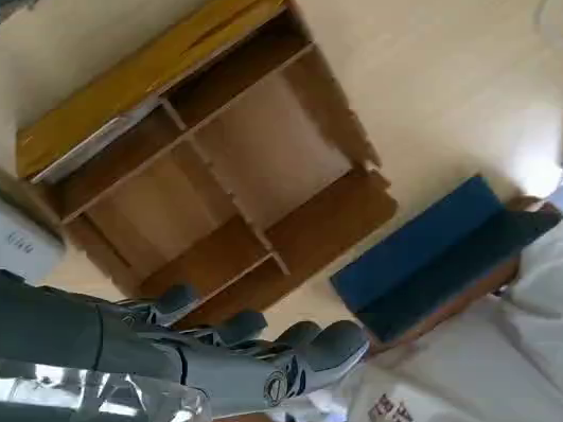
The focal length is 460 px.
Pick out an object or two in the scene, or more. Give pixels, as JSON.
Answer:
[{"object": "card", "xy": [97, 142]}]

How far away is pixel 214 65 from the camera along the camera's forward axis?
320 mm

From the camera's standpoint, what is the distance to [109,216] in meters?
0.331

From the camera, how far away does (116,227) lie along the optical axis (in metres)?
0.336

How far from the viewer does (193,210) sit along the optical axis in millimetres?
352

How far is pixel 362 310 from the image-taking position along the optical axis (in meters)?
0.532

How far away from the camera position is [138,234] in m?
0.343

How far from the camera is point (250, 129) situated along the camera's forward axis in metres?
0.344

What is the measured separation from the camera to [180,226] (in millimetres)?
352
